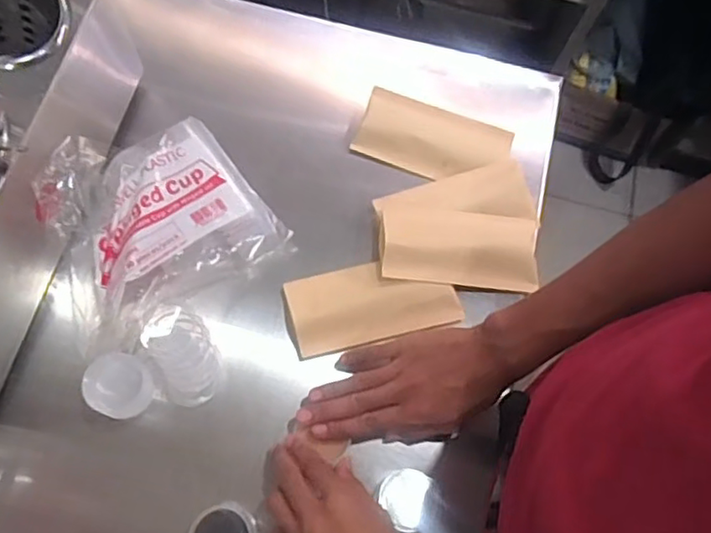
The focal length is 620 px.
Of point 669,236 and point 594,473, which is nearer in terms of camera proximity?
point 594,473

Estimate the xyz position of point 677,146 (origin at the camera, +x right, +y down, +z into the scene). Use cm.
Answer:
(75.5, -28.3, 147.3)

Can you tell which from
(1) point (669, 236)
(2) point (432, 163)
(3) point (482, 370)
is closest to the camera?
(1) point (669, 236)

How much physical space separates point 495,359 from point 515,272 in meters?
0.143

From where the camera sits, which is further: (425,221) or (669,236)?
(425,221)

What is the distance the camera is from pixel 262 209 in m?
0.589

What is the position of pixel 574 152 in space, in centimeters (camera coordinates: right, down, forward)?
(53.4, -27.7, 152.0)

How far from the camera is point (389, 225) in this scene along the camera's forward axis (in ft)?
1.939

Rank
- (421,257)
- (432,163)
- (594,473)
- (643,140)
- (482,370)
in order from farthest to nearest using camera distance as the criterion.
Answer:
1. (643,140)
2. (432,163)
3. (421,257)
4. (482,370)
5. (594,473)

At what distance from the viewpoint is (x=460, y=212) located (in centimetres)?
61.8

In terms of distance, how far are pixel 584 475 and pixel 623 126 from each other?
1.295m

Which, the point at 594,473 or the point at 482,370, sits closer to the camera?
the point at 594,473

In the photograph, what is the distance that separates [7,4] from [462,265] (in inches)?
19.61

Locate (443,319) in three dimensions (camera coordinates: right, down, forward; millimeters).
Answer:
(85, 51, 594)

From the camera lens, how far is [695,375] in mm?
269

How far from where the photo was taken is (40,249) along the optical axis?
0.607m

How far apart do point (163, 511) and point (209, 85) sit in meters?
0.519

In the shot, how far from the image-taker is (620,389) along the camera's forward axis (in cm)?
32.0

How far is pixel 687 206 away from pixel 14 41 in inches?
24.63

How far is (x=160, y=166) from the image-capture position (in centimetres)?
57.5

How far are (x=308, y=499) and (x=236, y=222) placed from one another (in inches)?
10.00

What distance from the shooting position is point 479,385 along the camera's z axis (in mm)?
500

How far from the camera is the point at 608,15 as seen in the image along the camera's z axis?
1314mm
